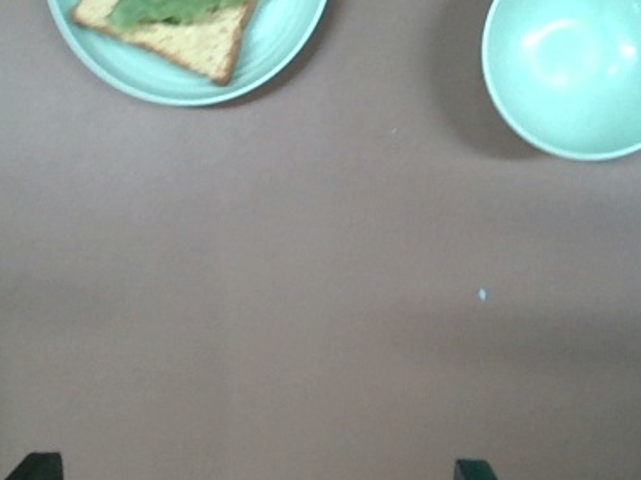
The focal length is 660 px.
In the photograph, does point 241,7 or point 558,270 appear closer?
point 241,7

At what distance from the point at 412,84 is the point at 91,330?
11.87 inches

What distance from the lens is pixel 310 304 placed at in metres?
0.491

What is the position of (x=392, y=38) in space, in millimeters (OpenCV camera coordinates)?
(49, -140, 462)

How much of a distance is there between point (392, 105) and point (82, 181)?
9.20 inches

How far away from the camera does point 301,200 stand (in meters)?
0.480

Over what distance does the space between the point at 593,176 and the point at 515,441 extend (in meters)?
0.202

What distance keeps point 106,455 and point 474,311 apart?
0.306 metres

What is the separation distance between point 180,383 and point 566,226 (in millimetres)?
308

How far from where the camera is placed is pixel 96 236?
1.616 ft

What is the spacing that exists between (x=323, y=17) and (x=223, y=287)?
0.679 feet

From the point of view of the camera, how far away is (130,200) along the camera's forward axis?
0.487 metres

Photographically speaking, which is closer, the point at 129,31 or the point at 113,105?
the point at 129,31

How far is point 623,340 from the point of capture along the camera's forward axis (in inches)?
18.96

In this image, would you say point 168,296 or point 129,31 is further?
point 168,296

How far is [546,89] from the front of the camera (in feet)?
1.475

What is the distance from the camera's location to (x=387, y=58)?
46.4 centimetres

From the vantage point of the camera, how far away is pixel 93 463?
0.518m

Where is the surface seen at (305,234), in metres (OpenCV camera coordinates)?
(-0.012, -0.004, 0.484)

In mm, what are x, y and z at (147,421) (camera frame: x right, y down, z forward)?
(-135, 141, 511)

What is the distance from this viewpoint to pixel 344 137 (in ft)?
1.551
